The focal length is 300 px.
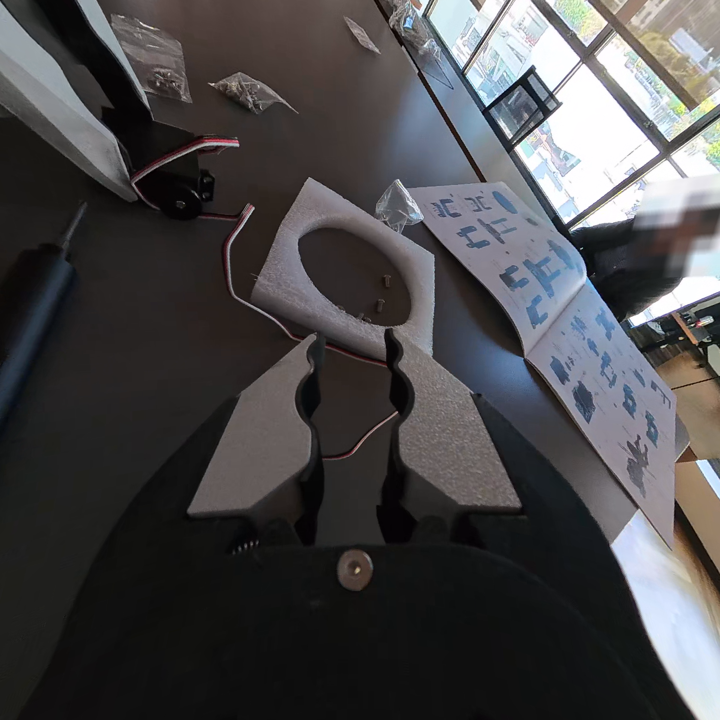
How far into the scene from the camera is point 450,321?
0.824 feet

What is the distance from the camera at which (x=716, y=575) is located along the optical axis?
2330mm

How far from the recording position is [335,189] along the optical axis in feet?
0.820

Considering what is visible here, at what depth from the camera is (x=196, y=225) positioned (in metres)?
0.170

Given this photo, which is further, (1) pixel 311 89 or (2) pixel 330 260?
(1) pixel 311 89

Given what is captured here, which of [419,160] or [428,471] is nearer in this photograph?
[428,471]

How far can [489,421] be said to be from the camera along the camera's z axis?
85mm

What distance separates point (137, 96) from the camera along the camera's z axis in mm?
153

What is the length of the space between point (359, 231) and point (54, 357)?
19.2 cm

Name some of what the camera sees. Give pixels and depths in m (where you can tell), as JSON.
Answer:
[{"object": "open booklet", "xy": [565, 350], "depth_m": 0.325}, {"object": "cable", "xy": [350, 452]}]

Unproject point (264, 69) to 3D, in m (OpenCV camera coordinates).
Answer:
(-0.087, -0.265, 0.276)

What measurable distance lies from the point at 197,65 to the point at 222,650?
341 millimetres

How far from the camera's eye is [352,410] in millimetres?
170

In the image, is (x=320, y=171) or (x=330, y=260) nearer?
(x=330, y=260)

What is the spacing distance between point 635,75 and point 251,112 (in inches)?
156.12

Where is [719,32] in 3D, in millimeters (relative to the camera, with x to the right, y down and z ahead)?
(2560, -2328, 2150)

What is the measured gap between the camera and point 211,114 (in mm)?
215

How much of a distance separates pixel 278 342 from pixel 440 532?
0.129 metres
